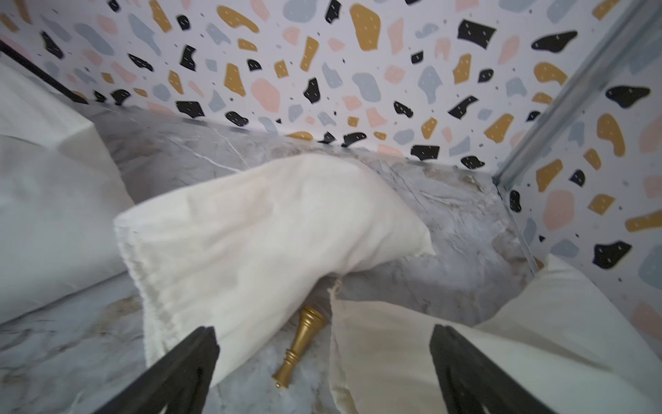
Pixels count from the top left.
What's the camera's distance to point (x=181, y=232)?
About 0.203 m.
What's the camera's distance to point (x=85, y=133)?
About 0.276 m.
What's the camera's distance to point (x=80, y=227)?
About 0.225 m.
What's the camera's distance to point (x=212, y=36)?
About 0.388 m.
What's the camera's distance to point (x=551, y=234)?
About 0.374 m.
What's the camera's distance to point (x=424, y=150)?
About 0.466 m.
